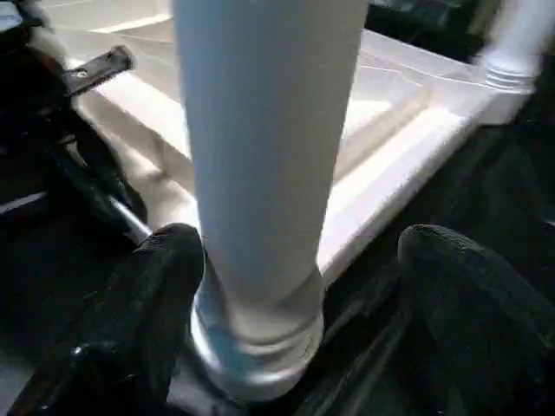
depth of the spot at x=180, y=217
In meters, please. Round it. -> ~0.23 m
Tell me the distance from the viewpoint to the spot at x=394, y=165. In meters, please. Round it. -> ~0.27 m
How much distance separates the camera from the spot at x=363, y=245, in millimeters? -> ~229 mm
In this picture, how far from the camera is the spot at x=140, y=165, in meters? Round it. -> ~0.26 m
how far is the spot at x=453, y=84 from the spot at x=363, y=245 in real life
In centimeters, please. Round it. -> ~22 cm
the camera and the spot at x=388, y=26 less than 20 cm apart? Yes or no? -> no
